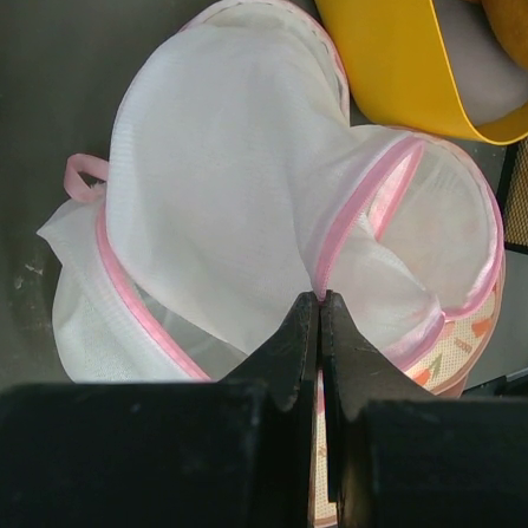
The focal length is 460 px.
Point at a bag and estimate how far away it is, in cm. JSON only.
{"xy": [245, 197], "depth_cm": 17.0}
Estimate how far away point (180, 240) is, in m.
0.186
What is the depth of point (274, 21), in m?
0.297
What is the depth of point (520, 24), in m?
0.280
